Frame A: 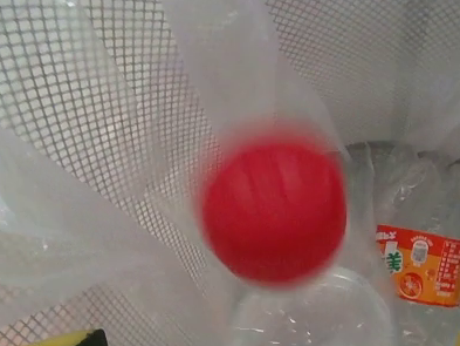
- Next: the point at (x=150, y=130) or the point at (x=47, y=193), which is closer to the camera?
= point at (x=47, y=193)
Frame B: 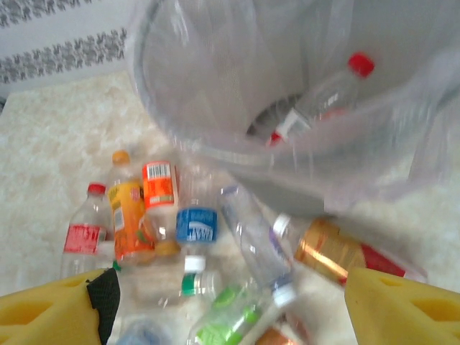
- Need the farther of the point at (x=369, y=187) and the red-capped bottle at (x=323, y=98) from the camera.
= red-capped bottle at (x=323, y=98)
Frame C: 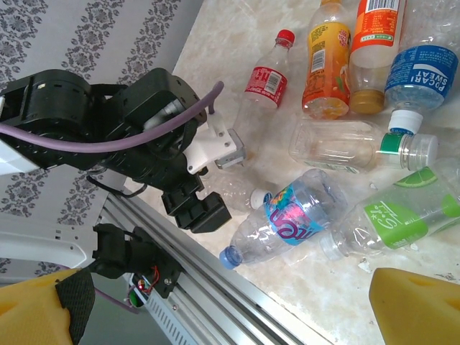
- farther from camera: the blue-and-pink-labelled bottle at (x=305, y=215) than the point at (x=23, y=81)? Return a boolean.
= True
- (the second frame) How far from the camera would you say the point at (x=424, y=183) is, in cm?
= 19
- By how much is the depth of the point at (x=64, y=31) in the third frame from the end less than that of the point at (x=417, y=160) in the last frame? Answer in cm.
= 17
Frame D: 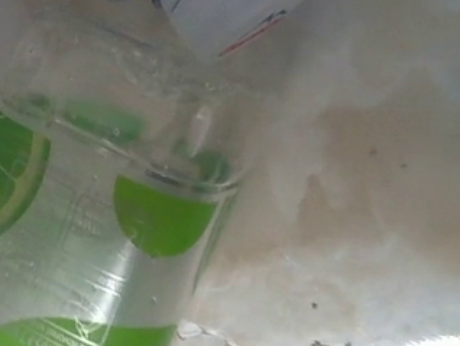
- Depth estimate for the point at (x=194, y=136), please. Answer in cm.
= 11
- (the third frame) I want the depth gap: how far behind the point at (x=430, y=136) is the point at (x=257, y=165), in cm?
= 20
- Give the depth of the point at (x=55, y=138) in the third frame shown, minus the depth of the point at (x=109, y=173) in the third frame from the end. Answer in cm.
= -34
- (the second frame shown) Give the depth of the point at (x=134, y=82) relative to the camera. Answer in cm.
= 23
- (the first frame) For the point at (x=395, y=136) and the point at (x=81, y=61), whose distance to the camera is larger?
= point at (x=395, y=136)
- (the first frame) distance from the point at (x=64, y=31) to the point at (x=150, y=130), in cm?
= 5
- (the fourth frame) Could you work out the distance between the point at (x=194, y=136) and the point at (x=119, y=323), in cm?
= 4
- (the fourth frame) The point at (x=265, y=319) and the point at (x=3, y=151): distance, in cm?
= 9
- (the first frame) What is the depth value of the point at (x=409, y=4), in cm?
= 17
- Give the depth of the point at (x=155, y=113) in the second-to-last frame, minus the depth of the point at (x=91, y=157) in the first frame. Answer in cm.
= 12
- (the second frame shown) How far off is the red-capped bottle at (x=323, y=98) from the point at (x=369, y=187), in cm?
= 23
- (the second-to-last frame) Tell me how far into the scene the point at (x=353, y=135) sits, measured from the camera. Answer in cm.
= 34
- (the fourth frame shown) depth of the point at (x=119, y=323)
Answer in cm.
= 12
